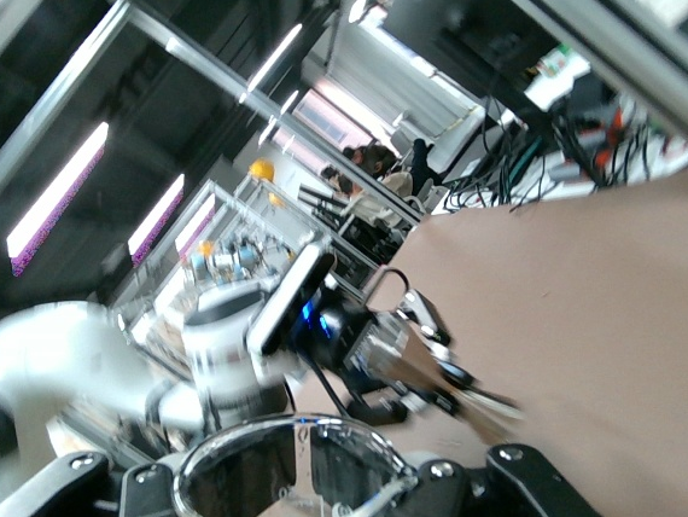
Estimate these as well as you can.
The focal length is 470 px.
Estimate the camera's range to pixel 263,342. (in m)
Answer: That's 0.373m.
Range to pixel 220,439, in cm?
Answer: 12.2cm, roughly.
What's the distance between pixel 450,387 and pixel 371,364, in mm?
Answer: It comes to 70mm.
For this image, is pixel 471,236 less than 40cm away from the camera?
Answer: No.
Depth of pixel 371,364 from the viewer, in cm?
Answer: About 35.3cm.
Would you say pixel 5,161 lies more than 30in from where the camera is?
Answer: Yes.
